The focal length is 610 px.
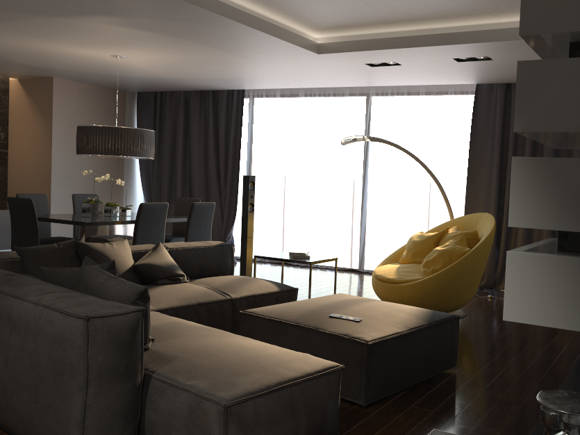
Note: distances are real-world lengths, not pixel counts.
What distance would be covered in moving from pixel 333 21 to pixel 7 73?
515cm

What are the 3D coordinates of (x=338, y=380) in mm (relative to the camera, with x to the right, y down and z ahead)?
(226, 755, 2830)

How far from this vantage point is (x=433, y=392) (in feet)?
11.9

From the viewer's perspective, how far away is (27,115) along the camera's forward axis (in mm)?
8968

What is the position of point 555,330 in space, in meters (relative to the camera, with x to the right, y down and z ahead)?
(2.38, 1.02, 5.30)

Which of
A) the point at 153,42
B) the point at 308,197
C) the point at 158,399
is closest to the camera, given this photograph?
the point at 158,399

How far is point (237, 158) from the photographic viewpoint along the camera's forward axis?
9.25m

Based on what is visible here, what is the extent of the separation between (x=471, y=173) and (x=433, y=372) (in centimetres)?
404

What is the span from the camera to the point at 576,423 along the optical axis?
1.80 metres

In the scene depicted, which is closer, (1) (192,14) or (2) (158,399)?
(2) (158,399)

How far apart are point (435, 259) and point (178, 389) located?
3.46 metres

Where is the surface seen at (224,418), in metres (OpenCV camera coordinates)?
(-0.25, 0.77, 2.37)

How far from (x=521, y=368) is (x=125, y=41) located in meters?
4.61

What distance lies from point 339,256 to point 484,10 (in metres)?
4.49

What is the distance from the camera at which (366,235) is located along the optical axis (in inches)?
331

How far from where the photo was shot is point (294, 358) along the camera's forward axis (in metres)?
2.89

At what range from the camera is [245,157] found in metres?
9.27

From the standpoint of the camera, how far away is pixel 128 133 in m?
6.57

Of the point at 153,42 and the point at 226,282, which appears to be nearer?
the point at 226,282

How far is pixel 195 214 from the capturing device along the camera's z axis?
6.62 metres

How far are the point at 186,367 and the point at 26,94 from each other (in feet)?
24.3

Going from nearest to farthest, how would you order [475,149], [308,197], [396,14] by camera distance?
[396,14], [475,149], [308,197]

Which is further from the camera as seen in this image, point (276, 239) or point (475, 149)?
point (276, 239)
